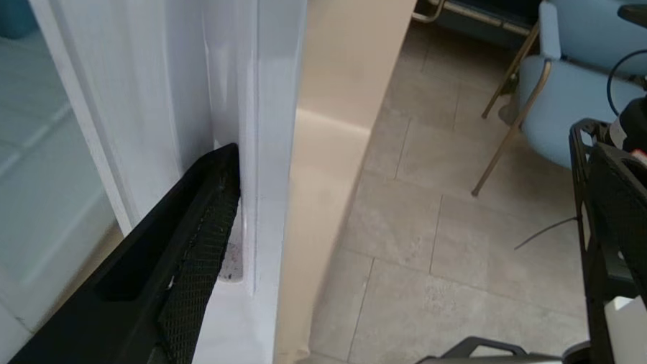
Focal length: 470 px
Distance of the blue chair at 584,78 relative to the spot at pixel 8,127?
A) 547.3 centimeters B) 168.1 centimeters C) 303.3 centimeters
B)
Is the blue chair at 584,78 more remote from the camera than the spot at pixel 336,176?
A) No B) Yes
B)
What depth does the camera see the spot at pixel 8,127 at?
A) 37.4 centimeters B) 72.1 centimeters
A)
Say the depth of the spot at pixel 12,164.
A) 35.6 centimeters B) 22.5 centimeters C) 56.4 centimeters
A)
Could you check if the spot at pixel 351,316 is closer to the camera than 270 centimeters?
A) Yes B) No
A)
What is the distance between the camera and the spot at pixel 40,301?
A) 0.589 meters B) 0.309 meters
B)
